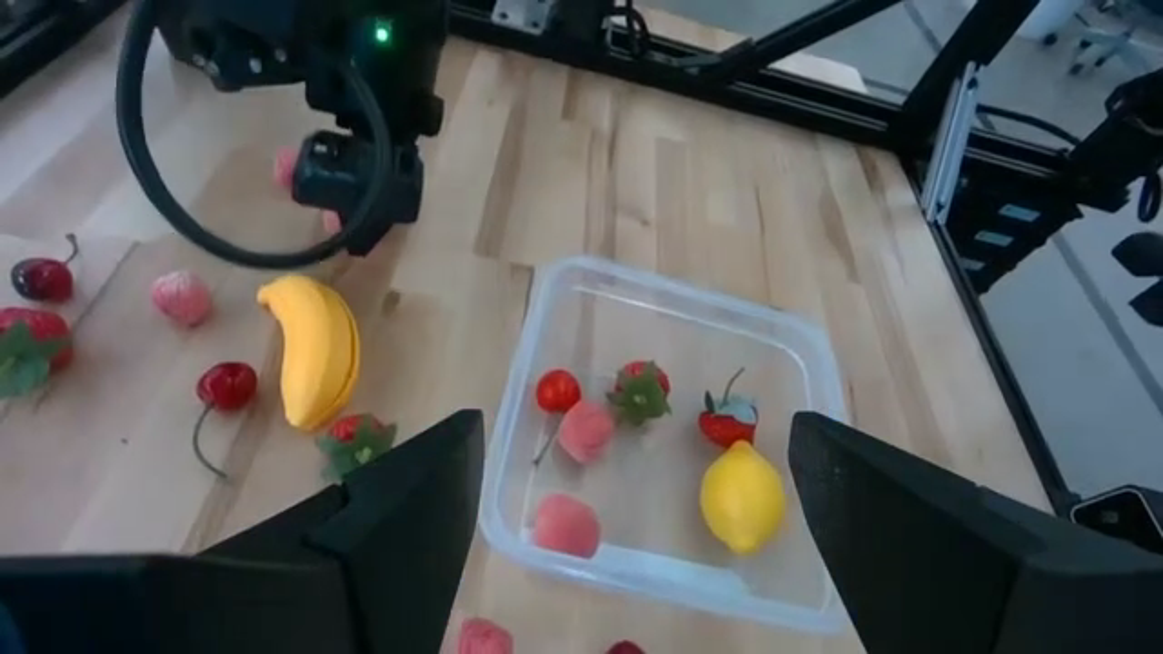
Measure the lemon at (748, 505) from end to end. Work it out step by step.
Physical size ~ 4.4 cm
Opposite edges: (710, 467), (775, 532)
Size in the image = sqrt((775 - 710)**2 + (532 - 467)**2) = 92 px
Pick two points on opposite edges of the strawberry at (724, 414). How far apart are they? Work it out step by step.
Physical size ~ 3.4 cm
Opposite edges: (698, 424), (754, 403)
Size in the image = sqrt((754 - 698)**2 + (424 - 403)**2) = 60 px
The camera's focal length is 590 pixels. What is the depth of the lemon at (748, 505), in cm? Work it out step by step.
Depth = focal length * physical size / size in the image = 590 * 4.4 / 92 = 28.2 cm
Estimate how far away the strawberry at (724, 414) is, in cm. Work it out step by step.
Depth = focal length * physical size / size in the image = 590 * 3.4 / 60 = 33.4 cm
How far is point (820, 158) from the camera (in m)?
0.583
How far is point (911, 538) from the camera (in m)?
0.074
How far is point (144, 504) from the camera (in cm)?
26.1
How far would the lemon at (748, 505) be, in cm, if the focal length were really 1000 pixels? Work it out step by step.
Depth = focal length * physical size / size in the image = 1000 * 4.4 / 92 = 47.8 cm
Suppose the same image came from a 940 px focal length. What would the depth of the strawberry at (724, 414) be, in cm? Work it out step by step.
Depth = focal length * physical size / size in the image = 940 * 3.4 / 60 = 53.3 cm
